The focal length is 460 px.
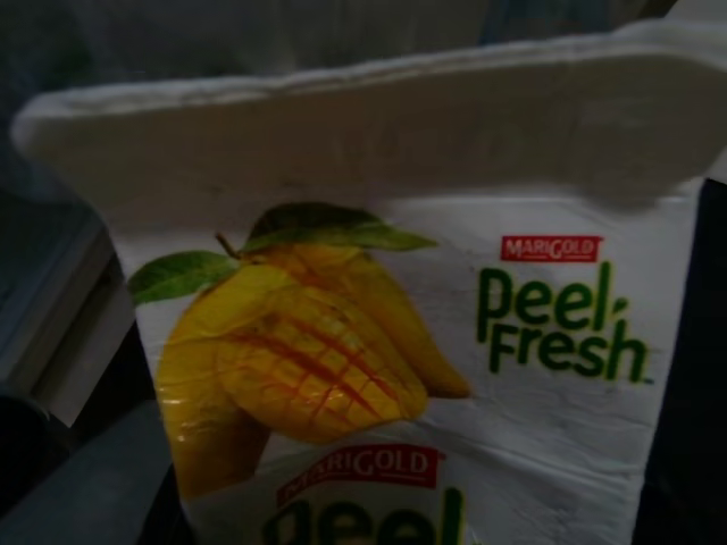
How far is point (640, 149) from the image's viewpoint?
60 millimetres

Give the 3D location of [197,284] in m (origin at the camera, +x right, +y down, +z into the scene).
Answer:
(-0.023, 0.003, 0.065)

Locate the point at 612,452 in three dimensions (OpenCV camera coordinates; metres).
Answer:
(0.035, 0.026, 0.062)

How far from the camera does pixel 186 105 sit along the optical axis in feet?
0.197

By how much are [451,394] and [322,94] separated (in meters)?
0.044

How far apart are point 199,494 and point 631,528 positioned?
0.201ft

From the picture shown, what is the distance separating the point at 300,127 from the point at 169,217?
0.023m

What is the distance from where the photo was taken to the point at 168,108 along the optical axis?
0.060m

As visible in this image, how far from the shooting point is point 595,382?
0.202 feet

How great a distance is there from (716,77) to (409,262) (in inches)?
1.69

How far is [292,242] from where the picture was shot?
0.064 m

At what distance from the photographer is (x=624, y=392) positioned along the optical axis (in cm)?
6.1

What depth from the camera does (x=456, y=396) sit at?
0.065 meters

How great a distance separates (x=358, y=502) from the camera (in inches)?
2.68

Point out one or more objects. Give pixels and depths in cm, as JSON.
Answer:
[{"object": "mango juice carton", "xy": [386, 340], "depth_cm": 6.4}]
